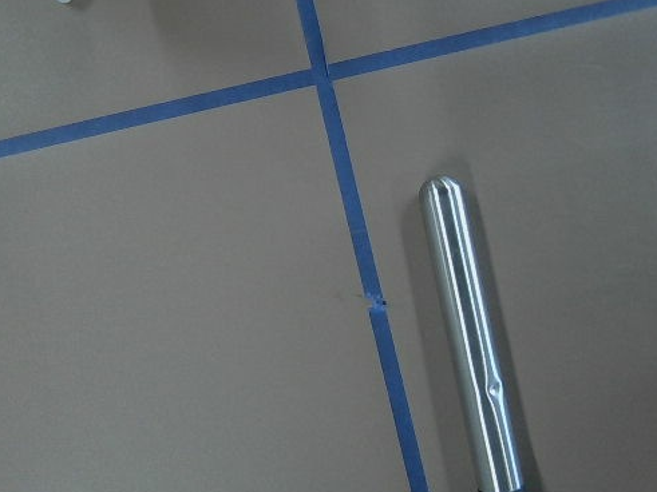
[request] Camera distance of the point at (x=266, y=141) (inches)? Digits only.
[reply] 14.2
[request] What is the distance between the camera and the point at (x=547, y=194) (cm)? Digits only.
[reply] 36.5
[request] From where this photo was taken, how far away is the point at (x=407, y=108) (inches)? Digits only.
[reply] 14.3
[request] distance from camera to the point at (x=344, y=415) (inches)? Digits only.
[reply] 14.2
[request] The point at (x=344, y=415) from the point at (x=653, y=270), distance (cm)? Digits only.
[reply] 19.7
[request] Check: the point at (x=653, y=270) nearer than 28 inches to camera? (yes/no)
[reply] yes
